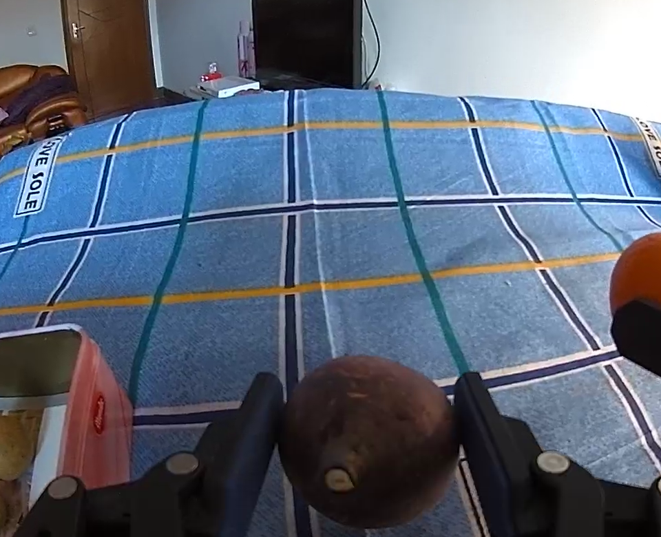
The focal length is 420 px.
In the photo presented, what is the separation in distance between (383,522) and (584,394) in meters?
0.130

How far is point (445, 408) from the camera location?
0.325 feet

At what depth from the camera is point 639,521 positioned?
2.07 inches

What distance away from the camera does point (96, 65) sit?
3289 millimetres

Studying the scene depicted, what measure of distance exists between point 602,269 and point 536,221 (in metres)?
0.067

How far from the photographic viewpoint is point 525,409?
0.163m

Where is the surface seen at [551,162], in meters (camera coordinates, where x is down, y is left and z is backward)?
(-0.095, -0.194, -0.328)

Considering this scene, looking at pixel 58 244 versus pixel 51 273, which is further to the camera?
pixel 58 244

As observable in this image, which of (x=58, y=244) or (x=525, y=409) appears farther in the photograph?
(x=58, y=244)

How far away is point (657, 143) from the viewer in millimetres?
346

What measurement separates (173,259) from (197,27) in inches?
127.33

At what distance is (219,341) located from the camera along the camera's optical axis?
20.3 centimetres

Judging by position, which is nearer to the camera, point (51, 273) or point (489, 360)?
point (489, 360)

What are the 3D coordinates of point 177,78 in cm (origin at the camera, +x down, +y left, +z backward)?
(-175.6, 144.9, -346.5)

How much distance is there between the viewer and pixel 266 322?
21.3 centimetres

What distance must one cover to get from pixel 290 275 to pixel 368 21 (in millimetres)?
1557

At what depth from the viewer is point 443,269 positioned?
0.244 meters

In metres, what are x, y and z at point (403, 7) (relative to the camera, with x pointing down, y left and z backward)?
(-0.972, -0.248, -1.329)

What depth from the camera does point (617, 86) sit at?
871 mm

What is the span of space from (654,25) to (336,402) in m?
1.204

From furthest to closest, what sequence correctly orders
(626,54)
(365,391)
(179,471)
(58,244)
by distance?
1. (626,54)
2. (58,244)
3. (365,391)
4. (179,471)

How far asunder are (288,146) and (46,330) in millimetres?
227

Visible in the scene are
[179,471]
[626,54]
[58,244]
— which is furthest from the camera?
[626,54]
